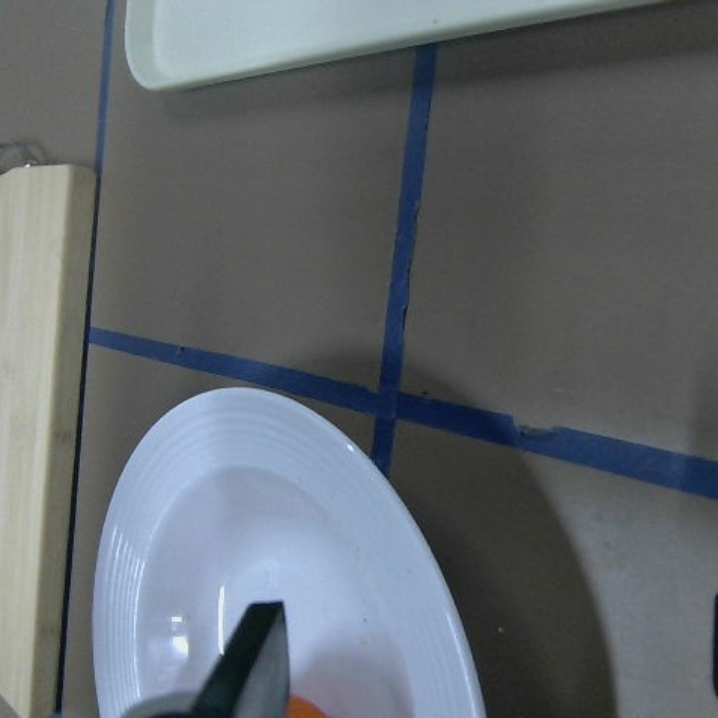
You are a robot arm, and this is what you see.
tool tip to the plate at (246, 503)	5.7 in
